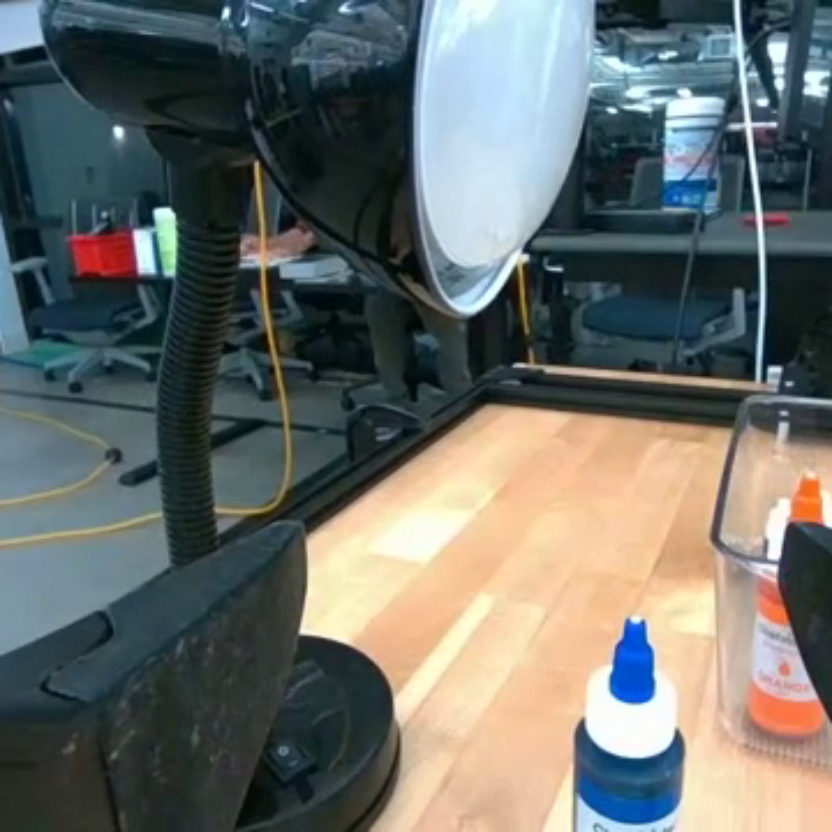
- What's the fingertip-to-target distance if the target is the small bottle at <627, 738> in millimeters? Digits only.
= 131
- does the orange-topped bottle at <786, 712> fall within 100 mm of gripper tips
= No
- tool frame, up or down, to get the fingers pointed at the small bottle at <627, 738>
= down
